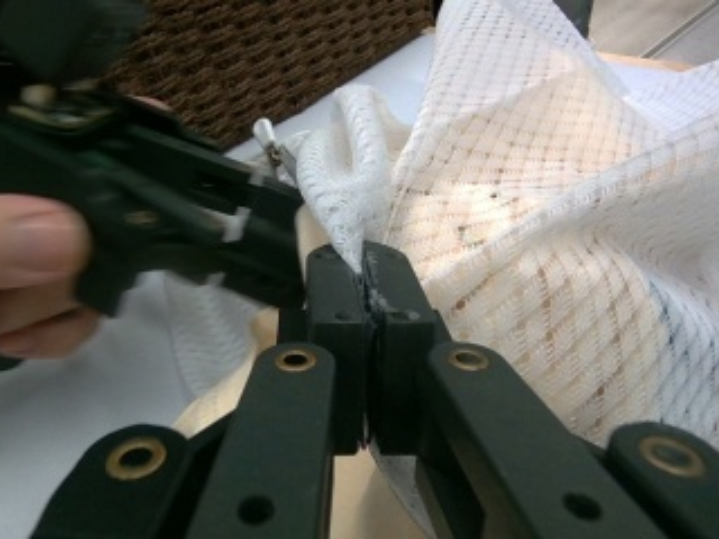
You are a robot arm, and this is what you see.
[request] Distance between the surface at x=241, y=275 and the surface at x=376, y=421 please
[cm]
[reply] 7.2
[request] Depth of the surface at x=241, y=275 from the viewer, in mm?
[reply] 141
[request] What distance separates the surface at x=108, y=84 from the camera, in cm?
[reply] 26.6
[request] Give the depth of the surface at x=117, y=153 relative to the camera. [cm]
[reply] 15.8
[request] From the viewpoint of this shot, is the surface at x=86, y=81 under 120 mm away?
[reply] no
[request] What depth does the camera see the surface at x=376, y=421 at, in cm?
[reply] 8.5
